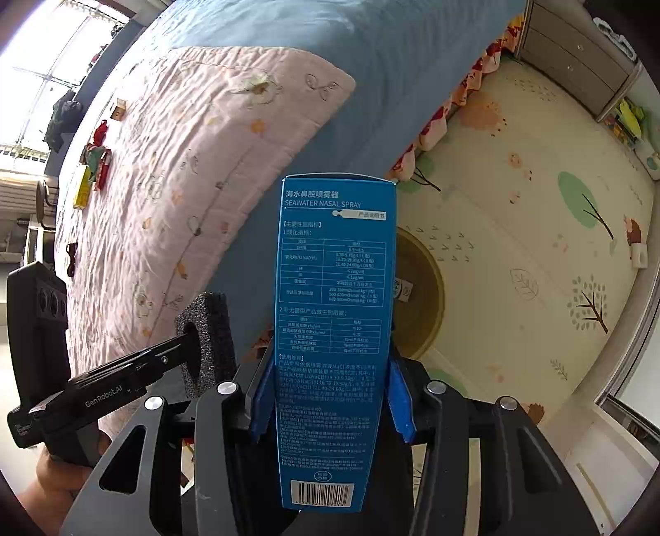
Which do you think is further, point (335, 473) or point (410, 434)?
point (335, 473)

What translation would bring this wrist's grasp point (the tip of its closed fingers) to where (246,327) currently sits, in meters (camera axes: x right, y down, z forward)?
(-0.169, 0.066, 0.362)

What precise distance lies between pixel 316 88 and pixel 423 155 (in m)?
0.54

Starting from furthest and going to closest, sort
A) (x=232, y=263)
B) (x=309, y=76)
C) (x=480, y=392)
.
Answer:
1. (x=480, y=392)
2. (x=232, y=263)
3. (x=309, y=76)

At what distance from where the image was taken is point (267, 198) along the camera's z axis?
0.958ft

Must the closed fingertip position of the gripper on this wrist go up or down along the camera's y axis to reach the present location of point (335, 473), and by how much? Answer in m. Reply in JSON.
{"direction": "down", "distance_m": 0.059}

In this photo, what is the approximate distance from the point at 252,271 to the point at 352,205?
1.038ft

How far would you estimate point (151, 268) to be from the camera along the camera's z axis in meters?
0.28

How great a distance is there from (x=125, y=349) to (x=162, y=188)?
0.27 metres

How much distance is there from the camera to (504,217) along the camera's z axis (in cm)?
56.5

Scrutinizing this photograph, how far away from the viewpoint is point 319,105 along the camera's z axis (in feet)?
0.74

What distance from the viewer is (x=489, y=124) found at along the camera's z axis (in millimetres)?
564

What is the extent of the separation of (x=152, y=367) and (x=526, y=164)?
2.963ft

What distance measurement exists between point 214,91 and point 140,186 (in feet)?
0.58

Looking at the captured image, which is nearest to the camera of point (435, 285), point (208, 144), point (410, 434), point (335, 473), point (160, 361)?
point (410, 434)

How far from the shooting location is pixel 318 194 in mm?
94

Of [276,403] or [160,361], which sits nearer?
[276,403]

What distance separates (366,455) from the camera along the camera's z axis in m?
0.10

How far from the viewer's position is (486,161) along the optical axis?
1.895 feet

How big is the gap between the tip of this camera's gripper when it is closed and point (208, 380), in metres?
0.08

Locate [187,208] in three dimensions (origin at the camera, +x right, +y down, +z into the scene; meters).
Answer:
(-0.163, -0.079, 0.253)

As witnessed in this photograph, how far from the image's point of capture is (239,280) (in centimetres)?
37.6

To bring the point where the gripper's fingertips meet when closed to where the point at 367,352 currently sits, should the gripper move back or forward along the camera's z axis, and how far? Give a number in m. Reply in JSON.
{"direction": "back", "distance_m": 0.034}

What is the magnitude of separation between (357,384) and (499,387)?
2.364 ft

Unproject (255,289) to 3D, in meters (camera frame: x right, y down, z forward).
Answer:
(-0.125, 0.021, 0.425)

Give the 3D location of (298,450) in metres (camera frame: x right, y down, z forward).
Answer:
(-0.014, 0.080, 0.096)
